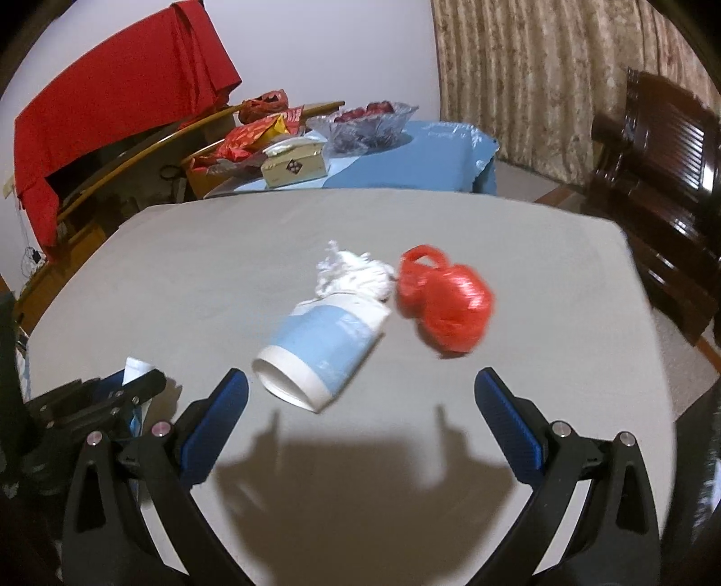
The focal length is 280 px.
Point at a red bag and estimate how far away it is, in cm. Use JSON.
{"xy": [451, 302], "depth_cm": 16.9}
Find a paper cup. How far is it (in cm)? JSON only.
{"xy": [321, 342], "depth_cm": 15.6}
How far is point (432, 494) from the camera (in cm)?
12.1
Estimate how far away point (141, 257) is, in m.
0.405
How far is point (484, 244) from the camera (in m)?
0.263
